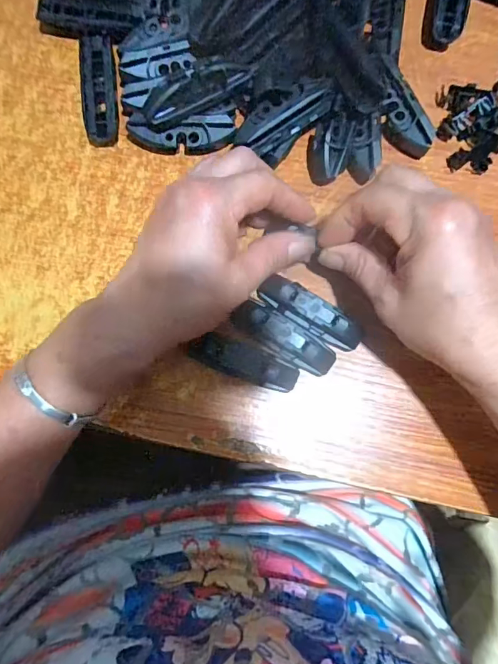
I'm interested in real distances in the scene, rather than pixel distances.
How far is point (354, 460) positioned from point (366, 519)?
0.365 ft

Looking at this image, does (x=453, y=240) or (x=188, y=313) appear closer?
(x=453, y=240)

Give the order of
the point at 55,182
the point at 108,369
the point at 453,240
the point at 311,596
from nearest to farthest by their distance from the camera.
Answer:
the point at 453,240 → the point at 108,369 → the point at 311,596 → the point at 55,182

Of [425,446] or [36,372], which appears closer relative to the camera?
[36,372]

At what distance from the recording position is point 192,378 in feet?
0.961

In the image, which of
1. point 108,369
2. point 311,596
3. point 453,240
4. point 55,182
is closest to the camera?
point 453,240

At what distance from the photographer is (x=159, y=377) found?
0.962ft

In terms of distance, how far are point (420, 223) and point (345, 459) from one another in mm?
158

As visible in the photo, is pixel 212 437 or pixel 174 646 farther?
pixel 212 437

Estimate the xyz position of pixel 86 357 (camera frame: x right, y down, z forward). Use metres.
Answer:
(-0.082, 0.013, 0.221)

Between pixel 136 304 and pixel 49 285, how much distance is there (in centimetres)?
10.4

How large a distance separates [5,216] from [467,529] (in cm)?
54.7

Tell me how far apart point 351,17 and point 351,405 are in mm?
264

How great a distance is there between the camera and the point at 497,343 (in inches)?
8.24

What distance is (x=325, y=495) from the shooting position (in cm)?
37.9

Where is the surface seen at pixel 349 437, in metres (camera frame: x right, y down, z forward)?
(0.066, 0.070, 0.292)

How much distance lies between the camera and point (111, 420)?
285mm

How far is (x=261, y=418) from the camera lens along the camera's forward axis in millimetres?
291

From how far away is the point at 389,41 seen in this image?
0.300 m

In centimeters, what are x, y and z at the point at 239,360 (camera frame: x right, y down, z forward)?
(-0.6, 1.8, 28.0)

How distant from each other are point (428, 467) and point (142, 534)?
0.694 ft

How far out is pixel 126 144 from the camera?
30.8 centimetres

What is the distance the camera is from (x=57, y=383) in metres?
0.220
